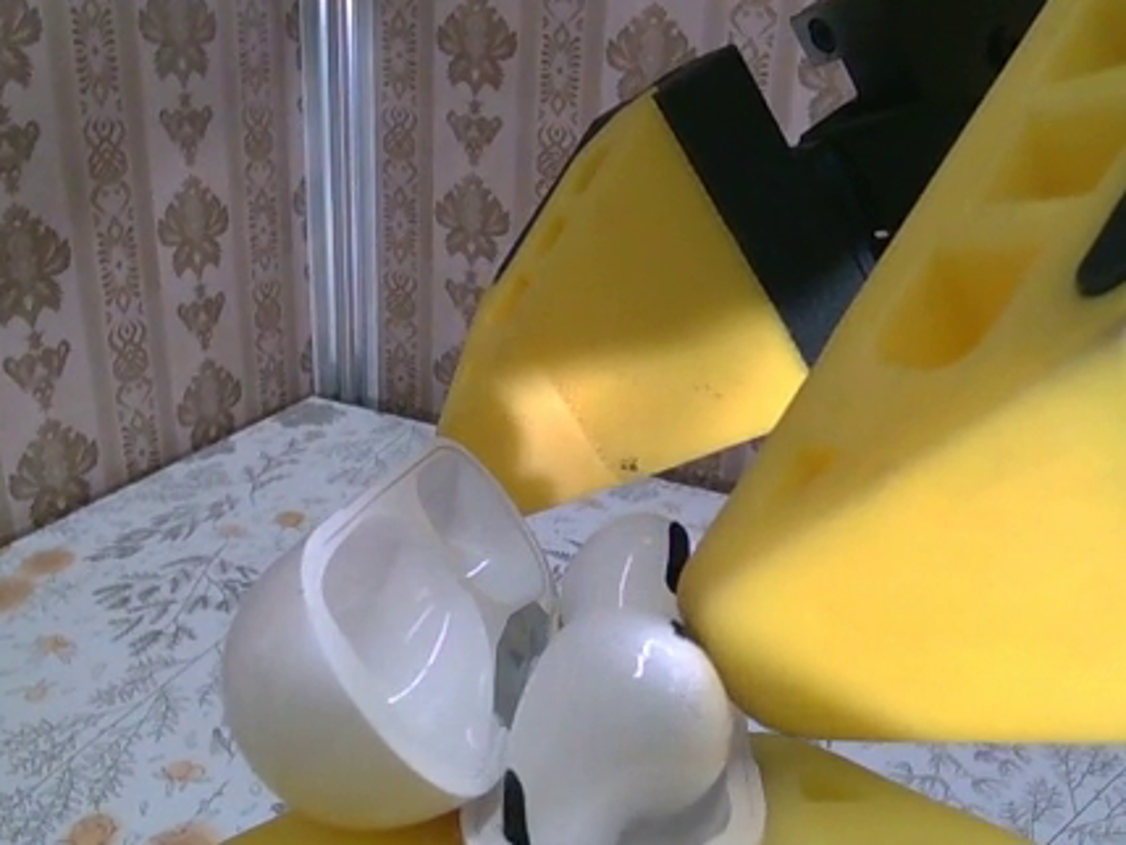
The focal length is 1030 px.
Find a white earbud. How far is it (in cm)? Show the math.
Location: (623, 733)
Endpoints: (510, 733), (733, 733)
Span in the image = 733 - 510 = 223 px
Real span ~ 1.5 cm
Depth = focal length * real span / span in the image = 1030 * 1.5 / 223 = 6.9 cm
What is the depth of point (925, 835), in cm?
6.9
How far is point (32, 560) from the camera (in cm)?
60.5
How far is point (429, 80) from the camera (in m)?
0.798
